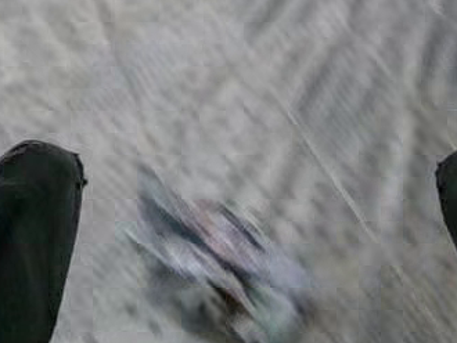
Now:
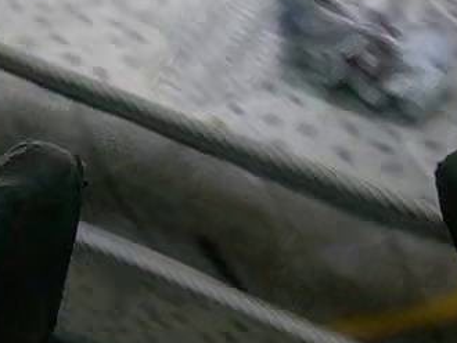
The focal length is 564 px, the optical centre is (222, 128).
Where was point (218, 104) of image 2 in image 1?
[74, 337]
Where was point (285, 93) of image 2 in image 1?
[146, 317]
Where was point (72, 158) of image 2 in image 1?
on the gripper
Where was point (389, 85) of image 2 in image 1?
[240, 324]
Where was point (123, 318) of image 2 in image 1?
out of view
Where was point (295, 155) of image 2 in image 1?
out of view
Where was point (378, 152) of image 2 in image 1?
out of view
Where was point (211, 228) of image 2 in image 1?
out of view
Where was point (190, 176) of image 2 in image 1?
out of view
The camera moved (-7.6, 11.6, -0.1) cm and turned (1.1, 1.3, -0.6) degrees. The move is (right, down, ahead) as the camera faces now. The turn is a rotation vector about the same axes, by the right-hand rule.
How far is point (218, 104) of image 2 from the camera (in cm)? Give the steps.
In image 1: (74, 337)
Lens distortion: small
Without the rotation = (74, 337) rotated by (-1.1, -1.3, 0.6) degrees = (57, 349)
Shift in y = 349 - 104 = 245 px
Pixels from centre = 349 - 128 = 221 px
Depth = (focal length * move down - pixels from centre * move ahead) / shift = (564 * 11.6 - 221 * (-0.1)) / 245 = (6542.4 - (-22.1)) / 245 = 6564.5 / 245 = 26.8 cm
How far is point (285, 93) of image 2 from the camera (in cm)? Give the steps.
In image 1: (146, 317)
Lens distortion: small
Without the rotation = (146, 317) rotated by (-1.1, -1.3, 0.6) degrees = (130, 329)
Shift in y = 329 - 93 = 236 px
Pixels from centre = 329 - 128 = 201 px
Depth = (focal length * move down - pixels from centre * move ahead) / shift = (564 * 11.6 - 201 * (-0.1)) / 236 = (6542.4 - (-20.1)) / 236 = 6562.5 / 236 = 27.8 cm
